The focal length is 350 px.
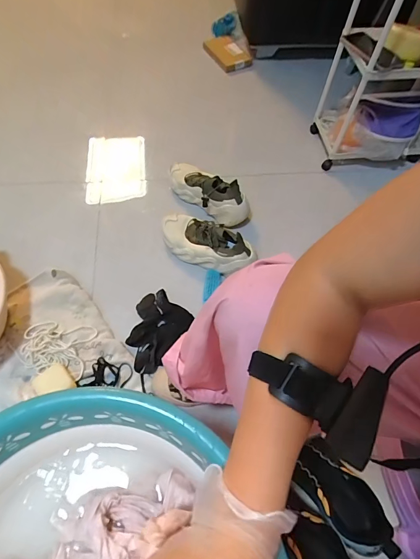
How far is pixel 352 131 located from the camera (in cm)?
105.9

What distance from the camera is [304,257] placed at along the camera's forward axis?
296 mm

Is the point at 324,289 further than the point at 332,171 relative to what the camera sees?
No

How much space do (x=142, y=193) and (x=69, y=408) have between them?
786mm

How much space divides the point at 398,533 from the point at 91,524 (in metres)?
0.560

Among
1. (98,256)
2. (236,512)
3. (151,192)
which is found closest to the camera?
(236,512)

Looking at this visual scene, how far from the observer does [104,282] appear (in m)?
0.846

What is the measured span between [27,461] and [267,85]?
5.683ft

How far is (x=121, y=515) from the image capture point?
37.9 centimetres

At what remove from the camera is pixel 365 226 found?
0.243 m

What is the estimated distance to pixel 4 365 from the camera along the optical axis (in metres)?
0.728

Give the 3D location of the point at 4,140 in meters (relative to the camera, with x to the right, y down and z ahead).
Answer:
(-0.996, -0.670, 1.678)

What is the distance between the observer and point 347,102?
106.6 centimetres

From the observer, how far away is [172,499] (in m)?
0.394

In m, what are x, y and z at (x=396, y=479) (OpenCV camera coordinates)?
(0.323, 0.347, 0.607)

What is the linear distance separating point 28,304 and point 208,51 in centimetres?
116.8

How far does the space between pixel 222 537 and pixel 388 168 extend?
1172 millimetres

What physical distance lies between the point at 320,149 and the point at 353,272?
3.816ft

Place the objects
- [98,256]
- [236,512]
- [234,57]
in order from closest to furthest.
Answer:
1. [236,512]
2. [98,256]
3. [234,57]

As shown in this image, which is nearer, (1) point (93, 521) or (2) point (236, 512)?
(2) point (236, 512)

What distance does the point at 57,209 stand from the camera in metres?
1.086

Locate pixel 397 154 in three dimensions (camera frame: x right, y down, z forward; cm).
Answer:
(57.7, -38.5, 109.0)

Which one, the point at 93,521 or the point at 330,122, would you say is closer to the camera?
the point at 93,521
